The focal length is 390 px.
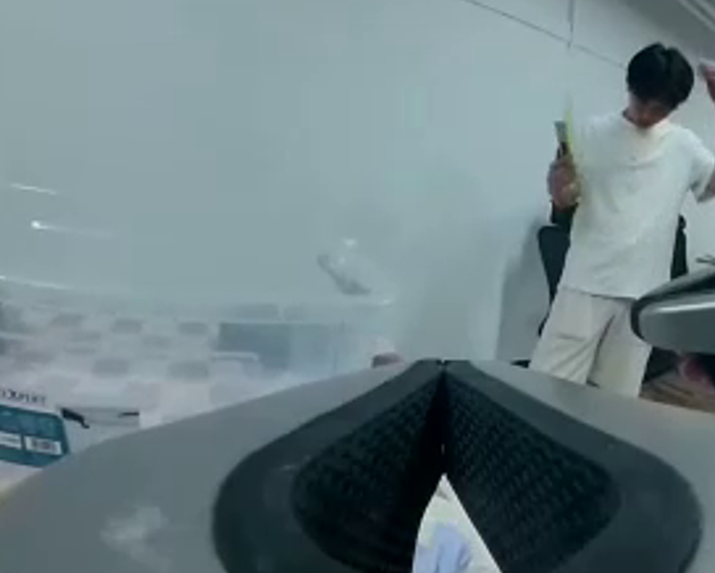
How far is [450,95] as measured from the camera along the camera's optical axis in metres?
1.799

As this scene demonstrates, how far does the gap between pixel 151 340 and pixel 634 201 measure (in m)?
1.206

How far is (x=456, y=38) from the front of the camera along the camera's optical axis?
170.5cm

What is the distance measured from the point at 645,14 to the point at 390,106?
2300mm

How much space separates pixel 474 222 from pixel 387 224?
0.498 m

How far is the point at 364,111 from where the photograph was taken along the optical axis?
1.712 meters

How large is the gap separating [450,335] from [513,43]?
1.698 meters

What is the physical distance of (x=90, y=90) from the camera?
1366 mm

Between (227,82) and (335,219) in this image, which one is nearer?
(227,82)

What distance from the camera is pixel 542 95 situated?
1.946 m

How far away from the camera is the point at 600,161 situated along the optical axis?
991 millimetres

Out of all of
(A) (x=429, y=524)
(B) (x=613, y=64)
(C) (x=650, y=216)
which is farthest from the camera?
(B) (x=613, y=64)

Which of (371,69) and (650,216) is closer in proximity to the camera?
(650,216)

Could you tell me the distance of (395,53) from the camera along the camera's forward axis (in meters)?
1.658

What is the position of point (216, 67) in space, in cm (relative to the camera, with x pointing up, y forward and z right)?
(87.3, 147.7, -62.3)

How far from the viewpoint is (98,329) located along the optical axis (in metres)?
0.292

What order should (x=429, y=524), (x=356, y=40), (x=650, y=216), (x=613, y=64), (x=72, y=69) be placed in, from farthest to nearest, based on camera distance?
(x=613, y=64) → (x=356, y=40) → (x=72, y=69) → (x=650, y=216) → (x=429, y=524)

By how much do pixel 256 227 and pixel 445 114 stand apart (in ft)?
3.511

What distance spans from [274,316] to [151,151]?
5.064 feet

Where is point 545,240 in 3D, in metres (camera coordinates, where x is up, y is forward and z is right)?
(0.198, 1.844, 0.932)

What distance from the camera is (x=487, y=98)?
1858mm

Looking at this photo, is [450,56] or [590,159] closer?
[590,159]

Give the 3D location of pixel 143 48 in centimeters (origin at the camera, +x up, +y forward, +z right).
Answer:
(89.7, 136.9, -92.0)
